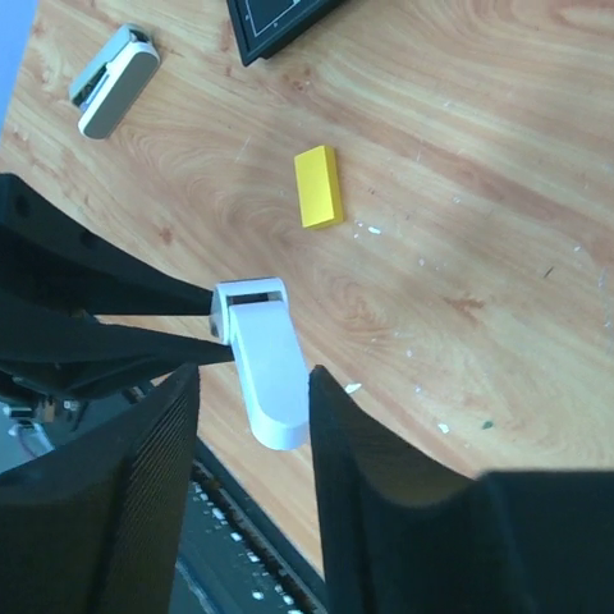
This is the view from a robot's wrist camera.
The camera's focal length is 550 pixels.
How far are the tips of the gripper jaws from the yellow block? Use a full sentence. The distance from the fingertips to the yellow block is 24.0 cm.
Looking at the image, is the stapler located at column 105, row 90 situated on the gripper's left or right? Use a full sentence. Relative to my fingers, the stapler located at column 105, row 90 is on my left.
How far does the hand have to reach forward to get level with the stapler located at column 105, row 90? Use a full sentence. Ignoring sideways offset, the stapler located at column 105, row 90 is ahead of the fingertips along the approach axis by 37.8 cm.
